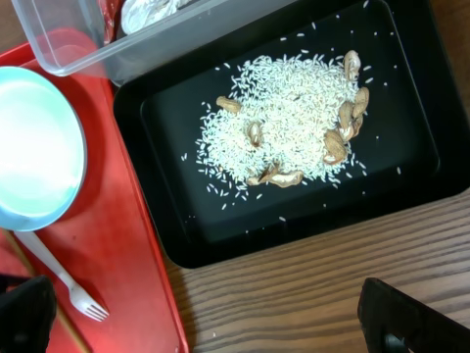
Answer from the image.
Give the straight-line distance between the black tray near (417,122) and the tool tip. (in centimeters) Return JSON.
=> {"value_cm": 27}
